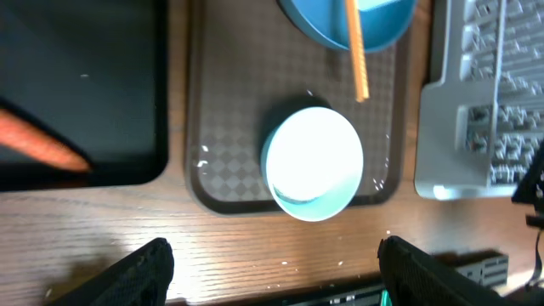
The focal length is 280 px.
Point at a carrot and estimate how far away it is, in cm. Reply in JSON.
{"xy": [23, 138], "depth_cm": 20.8}
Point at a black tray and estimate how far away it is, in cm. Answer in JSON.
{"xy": [83, 67], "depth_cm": 23.6}
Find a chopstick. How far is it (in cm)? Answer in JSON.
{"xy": [359, 97], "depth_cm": 28.4}
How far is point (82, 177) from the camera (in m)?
0.24
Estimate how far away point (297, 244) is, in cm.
34.6
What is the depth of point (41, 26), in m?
0.22
